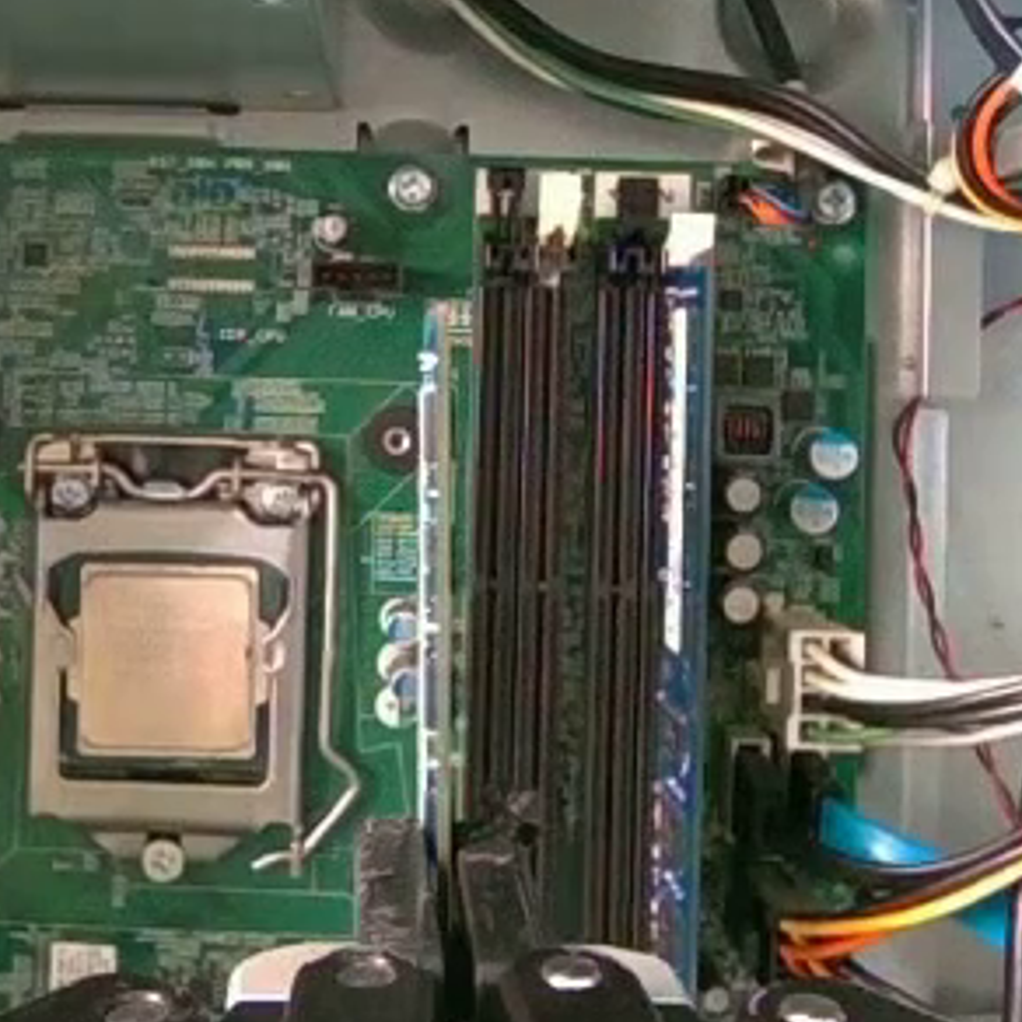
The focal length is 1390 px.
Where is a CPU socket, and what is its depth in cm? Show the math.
Location: (187, 551)
Endpoints: (182, 439), (182, 838)
Apparent size = 838 - 439 = 399 px
Actual size ≈ 6.8 cm
Distance from the camera = focal length × actual size / apparent size = 1390 × 6.8 / 399 = 23.7 cm
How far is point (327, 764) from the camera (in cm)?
23.8
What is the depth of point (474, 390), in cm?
23.5
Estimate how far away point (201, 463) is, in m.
0.240
